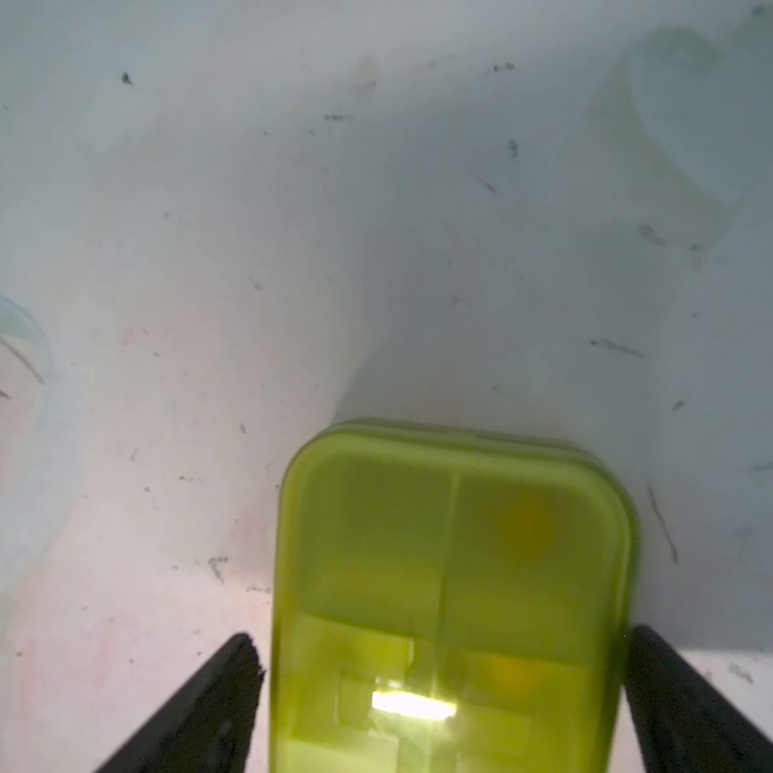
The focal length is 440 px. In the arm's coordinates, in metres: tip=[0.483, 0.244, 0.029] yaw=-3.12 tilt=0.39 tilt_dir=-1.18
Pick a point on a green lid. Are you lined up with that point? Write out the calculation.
Green lid: pixel (409, 642)
Spot straight below the gripper: (430, 646)
Gap right in the picture ≈ -0.003 m
Gap up in the picture ≈ 0.007 m
Picture right, in the arm's axes = (cos(yaw), sin(yaw)) = (cos(-3.12), sin(-3.12)) = (-1.000, -0.022)
Picture up, in the arm's axes = (-sin(yaw), cos(yaw)) = (0.022, -1.000)
Move = gap right × picture right + gap up × picture up = -0.003 × (-1.000, -0.022) + 0.007 × (0.022, -1.000) = (0.003, -0.007) m
Goal = tip + move = (0.483, 0.244) + (0.003, -0.007) = (0.486, 0.237) m
Distance to move = √(0.003² + (-0.007)²) = 0.008 m
Lined up (within 0.02 m)? 0.008 < 0.02, so yes
